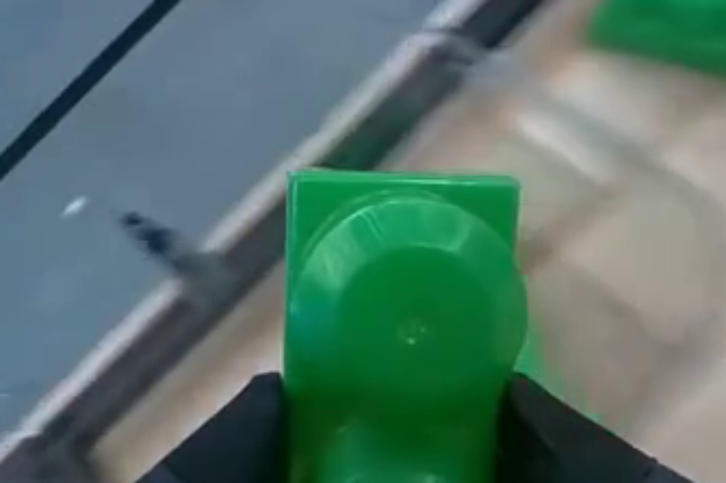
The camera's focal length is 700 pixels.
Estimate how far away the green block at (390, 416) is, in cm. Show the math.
True span ≈ 2.7 cm
Edge pixels: (288, 414), (496, 419)
Span in pixels = sqrt((496 - 288)^2 + (419 - 414)^2) = 208 px
Distance = focal length * true span / span in pixels = 700 * 2.7 / 208 = 9.1 cm
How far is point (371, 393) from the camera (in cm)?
8.6
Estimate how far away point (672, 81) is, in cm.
31.7
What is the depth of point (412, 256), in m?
0.084
